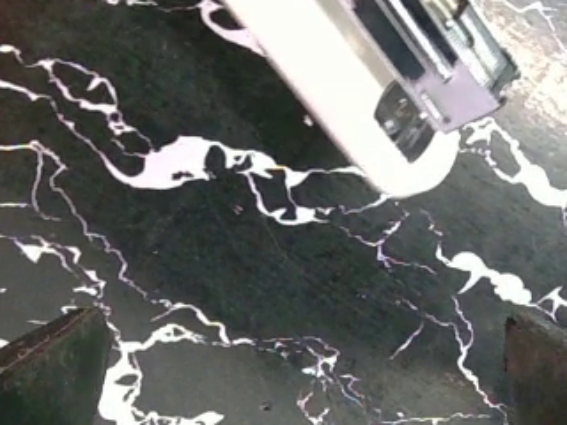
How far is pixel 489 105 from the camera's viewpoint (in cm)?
13.4

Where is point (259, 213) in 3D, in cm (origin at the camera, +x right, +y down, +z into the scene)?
(-0.7, 0.0, 22.2)

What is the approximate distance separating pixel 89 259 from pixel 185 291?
0.033 metres

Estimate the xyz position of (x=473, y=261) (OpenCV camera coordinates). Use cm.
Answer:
(6.1, 1.6, 22.0)

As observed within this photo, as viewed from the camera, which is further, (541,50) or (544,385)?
(541,50)

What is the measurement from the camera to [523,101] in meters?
0.211

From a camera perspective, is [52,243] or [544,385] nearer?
[544,385]

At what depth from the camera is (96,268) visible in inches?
8.96

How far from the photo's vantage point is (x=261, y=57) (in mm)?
214

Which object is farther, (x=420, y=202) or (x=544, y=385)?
(x=420, y=202)

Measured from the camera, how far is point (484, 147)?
0.214 meters

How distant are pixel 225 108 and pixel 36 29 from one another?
0.206 feet

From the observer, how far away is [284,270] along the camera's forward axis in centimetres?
22.4

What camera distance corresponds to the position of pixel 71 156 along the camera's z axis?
0.729 ft

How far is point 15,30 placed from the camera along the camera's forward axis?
217 mm

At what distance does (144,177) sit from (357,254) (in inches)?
2.83

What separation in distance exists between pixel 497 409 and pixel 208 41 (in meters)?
0.152

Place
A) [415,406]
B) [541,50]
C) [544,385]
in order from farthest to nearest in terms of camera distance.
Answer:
[415,406], [541,50], [544,385]

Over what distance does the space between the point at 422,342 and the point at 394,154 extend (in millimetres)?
106

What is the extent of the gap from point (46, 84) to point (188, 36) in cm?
4.7

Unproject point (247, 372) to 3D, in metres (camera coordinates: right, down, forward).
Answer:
(-0.012, 0.054, 0.230)

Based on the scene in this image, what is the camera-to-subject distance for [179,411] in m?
0.234

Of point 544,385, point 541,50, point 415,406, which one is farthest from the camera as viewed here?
point 415,406
